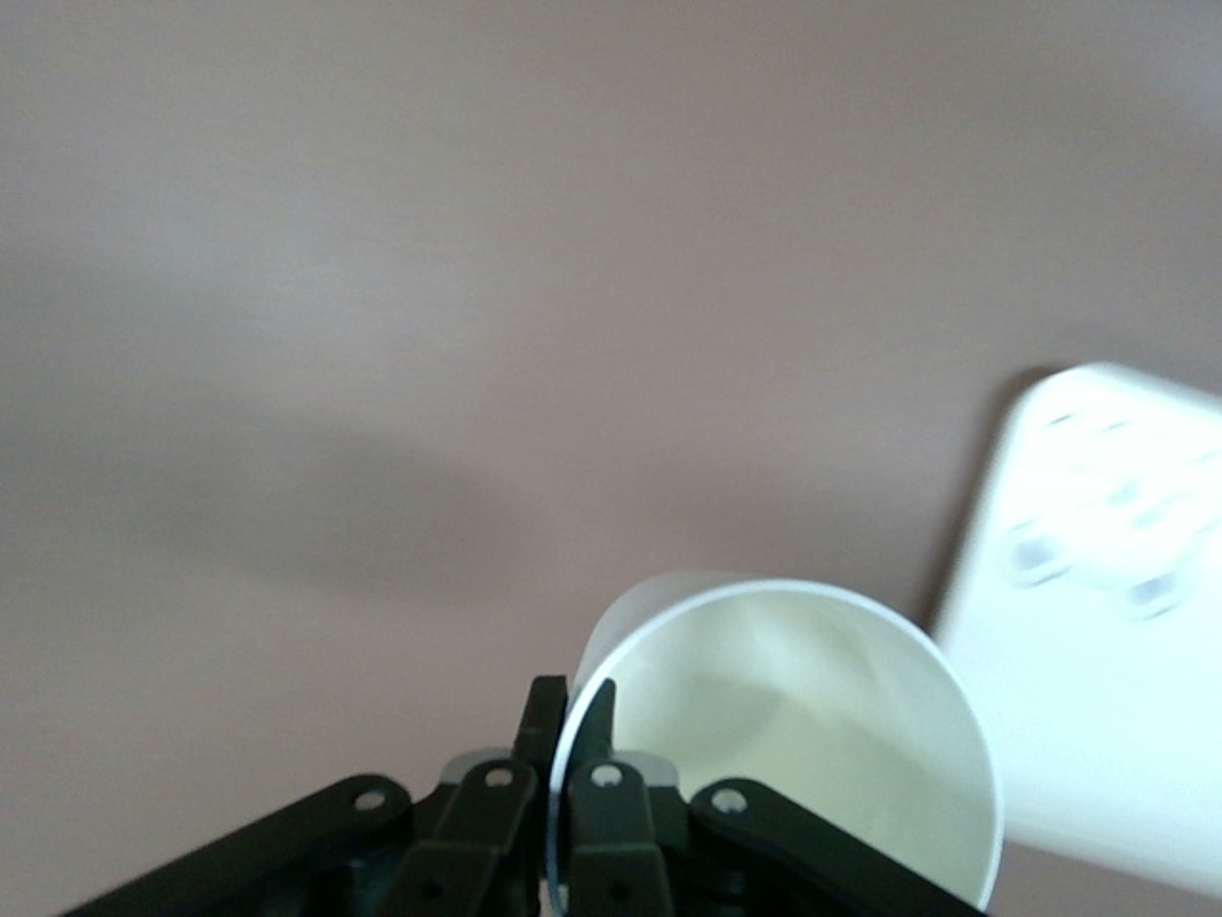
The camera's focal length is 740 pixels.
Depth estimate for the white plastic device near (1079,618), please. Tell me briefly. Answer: Its depth is about 35.4cm.
